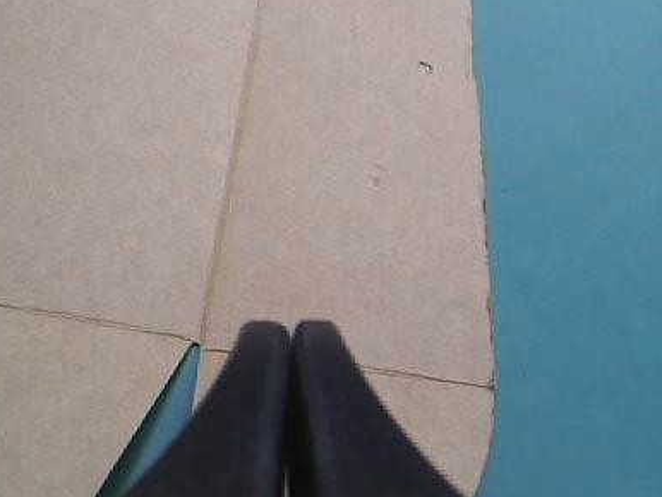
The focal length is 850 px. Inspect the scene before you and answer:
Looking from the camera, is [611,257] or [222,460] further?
[611,257]

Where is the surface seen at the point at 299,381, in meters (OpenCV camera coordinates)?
(-0.004, 0.015, 0.101)

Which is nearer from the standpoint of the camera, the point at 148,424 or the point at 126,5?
the point at 148,424

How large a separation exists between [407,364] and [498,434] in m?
0.036

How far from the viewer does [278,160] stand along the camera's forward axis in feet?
1.118

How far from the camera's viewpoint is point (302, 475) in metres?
0.096

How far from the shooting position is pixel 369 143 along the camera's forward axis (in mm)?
353

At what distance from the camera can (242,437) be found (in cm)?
8.8

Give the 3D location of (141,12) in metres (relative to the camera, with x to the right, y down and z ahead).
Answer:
(-0.088, -0.109, 0.379)

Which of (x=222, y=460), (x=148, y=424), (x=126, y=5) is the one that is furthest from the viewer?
(x=126, y=5)

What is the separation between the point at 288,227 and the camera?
32.3 cm

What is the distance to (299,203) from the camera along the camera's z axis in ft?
1.083

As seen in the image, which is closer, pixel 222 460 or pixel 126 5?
pixel 222 460

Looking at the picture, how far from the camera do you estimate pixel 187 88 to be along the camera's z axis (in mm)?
356

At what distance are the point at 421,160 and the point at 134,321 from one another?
13.5 centimetres

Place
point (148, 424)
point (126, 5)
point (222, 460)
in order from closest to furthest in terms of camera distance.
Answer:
point (222, 460) < point (148, 424) < point (126, 5)

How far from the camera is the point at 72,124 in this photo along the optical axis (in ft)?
1.102

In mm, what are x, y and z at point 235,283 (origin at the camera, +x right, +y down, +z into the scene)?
(-34, 13, 305)

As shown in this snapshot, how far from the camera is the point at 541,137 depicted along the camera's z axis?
36.7cm

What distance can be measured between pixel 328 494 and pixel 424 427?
0.695 ft

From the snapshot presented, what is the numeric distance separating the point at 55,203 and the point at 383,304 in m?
0.128

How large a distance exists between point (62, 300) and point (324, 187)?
10.9 cm
